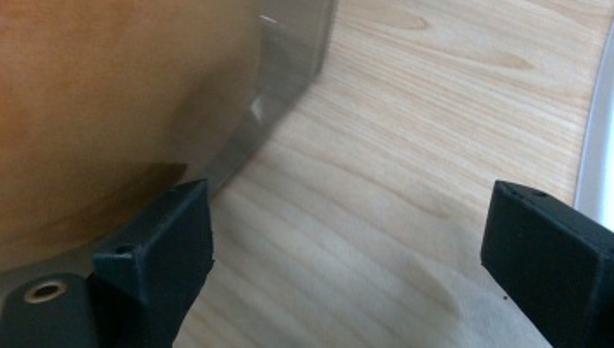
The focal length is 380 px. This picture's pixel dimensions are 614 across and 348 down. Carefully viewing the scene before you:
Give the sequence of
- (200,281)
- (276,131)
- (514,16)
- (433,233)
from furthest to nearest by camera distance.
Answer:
(514,16) > (276,131) > (433,233) > (200,281)

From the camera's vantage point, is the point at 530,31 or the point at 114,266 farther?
the point at 530,31

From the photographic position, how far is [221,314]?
10.6cm

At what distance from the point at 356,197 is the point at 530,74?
105 millimetres

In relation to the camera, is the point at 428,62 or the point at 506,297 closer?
the point at 506,297

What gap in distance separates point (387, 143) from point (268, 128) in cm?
4.6

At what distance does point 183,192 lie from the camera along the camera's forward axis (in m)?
0.086

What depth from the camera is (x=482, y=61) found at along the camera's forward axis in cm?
17.1

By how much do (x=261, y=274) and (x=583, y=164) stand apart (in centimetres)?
12.6

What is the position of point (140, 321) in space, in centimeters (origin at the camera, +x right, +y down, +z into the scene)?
(-2.9, 2.6, 6.4)

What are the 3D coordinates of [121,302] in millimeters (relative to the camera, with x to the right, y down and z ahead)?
(-32, 22, 63)

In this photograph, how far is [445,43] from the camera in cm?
17.7

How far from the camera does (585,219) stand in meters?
0.074

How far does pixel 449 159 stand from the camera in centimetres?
13.9

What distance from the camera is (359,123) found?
14.8 centimetres

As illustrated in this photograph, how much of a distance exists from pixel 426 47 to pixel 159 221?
0.150m

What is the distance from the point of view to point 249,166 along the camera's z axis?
135 millimetres

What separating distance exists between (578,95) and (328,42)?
0.112m

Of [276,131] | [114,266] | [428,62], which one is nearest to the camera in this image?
[114,266]

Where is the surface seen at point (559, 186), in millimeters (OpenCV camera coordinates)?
(91, 5, 134)

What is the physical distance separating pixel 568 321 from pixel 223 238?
0.091m

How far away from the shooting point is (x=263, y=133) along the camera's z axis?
0.143 meters
